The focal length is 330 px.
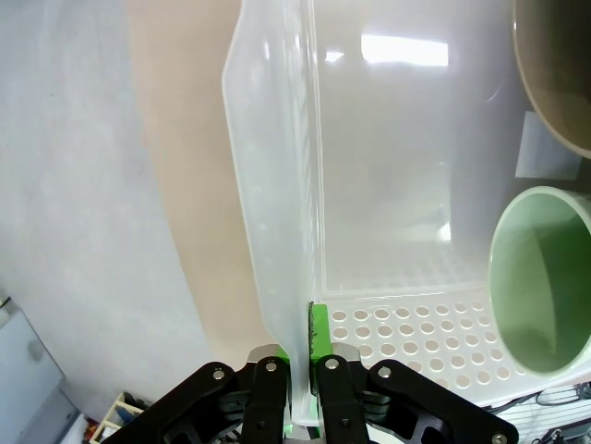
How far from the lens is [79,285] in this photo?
181.4 centimetres

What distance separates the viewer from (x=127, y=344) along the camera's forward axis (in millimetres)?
2009

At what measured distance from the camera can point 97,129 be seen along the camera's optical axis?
1.27 m

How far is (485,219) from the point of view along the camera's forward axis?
19.3cm

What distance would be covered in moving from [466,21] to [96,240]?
1865 mm

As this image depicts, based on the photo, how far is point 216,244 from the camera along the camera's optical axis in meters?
0.24

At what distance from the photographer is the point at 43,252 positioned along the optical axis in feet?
5.78

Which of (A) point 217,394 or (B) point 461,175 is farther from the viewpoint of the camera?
(B) point 461,175

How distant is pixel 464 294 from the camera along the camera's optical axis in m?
0.21

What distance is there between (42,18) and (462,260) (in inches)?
74.20

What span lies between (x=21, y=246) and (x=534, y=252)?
8.748 ft

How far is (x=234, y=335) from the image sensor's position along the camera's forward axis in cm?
29.2

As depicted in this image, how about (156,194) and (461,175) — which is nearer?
(461,175)

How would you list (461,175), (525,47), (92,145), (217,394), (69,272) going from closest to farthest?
(217,394) < (525,47) < (461,175) < (92,145) < (69,272)

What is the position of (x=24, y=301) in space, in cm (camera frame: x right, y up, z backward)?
(-235.2, -64.6, -217.4)

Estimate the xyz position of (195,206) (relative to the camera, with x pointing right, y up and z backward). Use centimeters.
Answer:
(-7.1, 1.4, -23.2)

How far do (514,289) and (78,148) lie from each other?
1.70 meters

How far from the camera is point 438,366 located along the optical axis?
175 mm

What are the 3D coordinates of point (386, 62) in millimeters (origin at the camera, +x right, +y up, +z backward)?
(48, 87, -158)

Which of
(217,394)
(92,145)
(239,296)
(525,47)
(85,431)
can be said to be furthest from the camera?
(85,431)

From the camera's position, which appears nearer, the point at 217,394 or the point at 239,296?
the point at 217,394

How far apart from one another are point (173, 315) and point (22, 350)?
1891 mm

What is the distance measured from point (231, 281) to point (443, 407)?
20.4 cm
